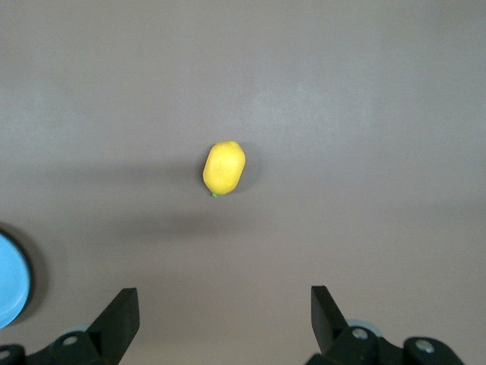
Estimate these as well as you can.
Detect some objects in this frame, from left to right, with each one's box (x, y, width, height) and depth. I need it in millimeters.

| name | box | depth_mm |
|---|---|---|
| blue plate | [0, 233, 30, 95] | 518 |
| yellow lemon | [203, 141, 42, 56] | 442 |

